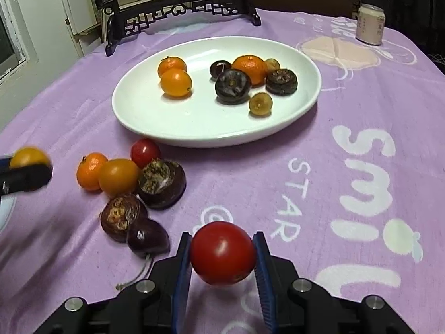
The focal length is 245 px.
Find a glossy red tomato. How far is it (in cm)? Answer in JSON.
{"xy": [223, 253], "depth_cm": 10.2}
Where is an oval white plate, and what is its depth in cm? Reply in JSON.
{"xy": [188, 125], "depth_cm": 25.7}
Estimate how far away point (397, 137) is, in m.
0.22
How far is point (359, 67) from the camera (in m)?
0.33
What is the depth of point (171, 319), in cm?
6.6
